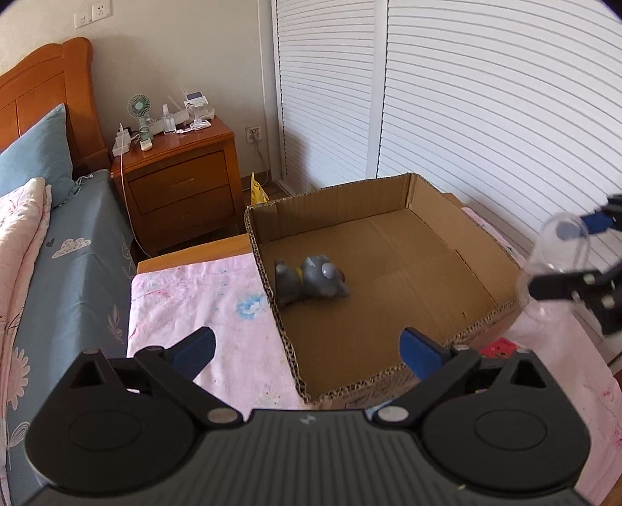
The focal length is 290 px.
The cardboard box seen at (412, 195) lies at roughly 41.3 centimeters from the camera.
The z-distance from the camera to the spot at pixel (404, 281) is 31.9 centimeters.
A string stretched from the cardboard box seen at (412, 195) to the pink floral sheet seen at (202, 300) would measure 33.2 centimeters.
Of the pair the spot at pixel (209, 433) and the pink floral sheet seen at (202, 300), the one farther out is the pink floral sheet seen at (202, 300).
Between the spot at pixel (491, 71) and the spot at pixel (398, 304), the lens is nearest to the spot at pixel (398, 304).
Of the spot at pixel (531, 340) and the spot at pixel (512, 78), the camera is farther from the spot at pixel (512, 78).
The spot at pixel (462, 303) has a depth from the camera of 29.4 centimeters.
